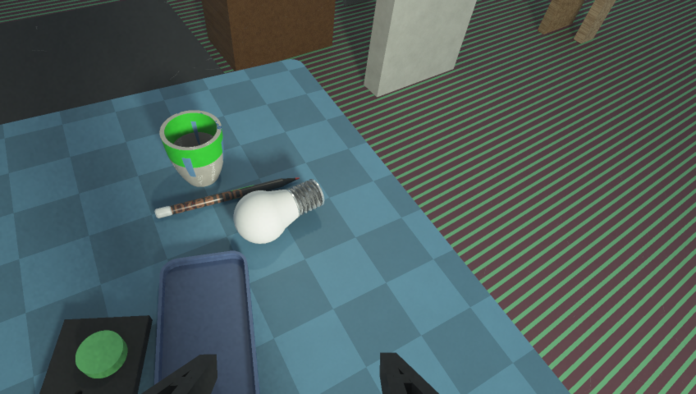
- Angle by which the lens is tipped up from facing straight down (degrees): 39°
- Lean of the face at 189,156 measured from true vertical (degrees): 1°
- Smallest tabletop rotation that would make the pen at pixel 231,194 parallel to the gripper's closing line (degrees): 22°
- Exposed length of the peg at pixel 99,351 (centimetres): 0.9 cm
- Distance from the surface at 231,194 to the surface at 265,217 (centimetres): 6.6 cm
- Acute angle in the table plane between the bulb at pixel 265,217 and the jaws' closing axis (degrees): 33°
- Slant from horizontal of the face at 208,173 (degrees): 78°
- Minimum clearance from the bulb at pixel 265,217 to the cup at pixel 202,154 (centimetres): 4.3 cm
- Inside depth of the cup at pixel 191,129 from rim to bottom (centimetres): 5.2 cm
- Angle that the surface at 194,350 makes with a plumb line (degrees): 90°
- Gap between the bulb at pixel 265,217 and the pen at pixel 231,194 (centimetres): 2.2 cm
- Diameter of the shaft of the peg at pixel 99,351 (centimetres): 2.8 cm
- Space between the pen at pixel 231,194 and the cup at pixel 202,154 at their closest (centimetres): 1.4 cm
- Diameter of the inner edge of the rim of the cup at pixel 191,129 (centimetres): 4.2 cm
